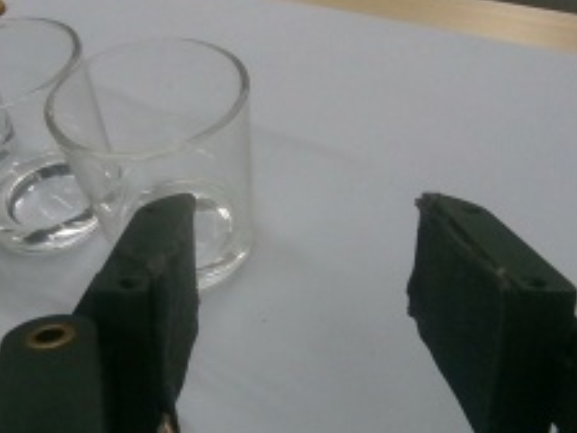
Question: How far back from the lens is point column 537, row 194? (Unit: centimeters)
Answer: 27.4

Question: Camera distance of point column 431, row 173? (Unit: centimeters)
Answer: 28.6

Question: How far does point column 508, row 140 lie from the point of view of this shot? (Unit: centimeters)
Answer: 30.1

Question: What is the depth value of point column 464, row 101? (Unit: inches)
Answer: 12.8

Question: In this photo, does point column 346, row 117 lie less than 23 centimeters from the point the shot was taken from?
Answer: No

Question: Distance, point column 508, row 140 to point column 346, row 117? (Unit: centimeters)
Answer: 8.7

